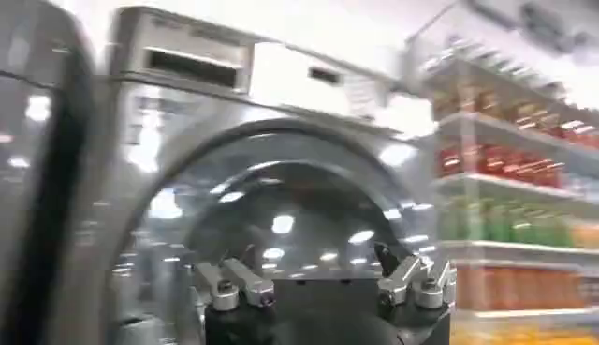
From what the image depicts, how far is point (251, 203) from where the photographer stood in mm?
545

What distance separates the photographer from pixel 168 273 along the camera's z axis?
1.501 feet

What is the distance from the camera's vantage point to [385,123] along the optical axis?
0.653 m

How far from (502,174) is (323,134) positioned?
167.7 centimetres

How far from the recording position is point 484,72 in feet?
5.893

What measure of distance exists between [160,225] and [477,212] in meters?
1.656

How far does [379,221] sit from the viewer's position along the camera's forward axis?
0.621 meters

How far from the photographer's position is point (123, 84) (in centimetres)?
47.2

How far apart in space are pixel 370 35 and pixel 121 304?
2.072 meters

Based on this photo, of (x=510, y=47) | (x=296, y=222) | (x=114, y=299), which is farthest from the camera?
(x=510, y=47)

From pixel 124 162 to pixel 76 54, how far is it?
8.45 inches

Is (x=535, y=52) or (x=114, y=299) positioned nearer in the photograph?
(x=114, y=299)

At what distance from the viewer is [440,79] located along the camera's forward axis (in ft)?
6.079

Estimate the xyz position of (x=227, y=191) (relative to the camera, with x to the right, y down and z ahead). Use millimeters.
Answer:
(-123, 21, 509)

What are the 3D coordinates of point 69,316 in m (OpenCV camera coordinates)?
(-0.312, 0.183, 0.409)

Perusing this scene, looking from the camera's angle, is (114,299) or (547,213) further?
(547,213)

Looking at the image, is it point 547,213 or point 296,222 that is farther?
point 547,213

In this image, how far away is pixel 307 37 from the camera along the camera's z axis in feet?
5.879

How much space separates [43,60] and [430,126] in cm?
73.1

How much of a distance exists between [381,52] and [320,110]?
1680 mm

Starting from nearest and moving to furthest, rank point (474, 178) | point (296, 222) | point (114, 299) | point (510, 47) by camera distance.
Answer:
point (114, 299)
point (296, 222)
point (474, 178)
point (510, 47)

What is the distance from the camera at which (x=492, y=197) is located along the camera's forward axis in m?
1.811

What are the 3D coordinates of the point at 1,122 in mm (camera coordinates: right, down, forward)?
(-413, -77, 421)
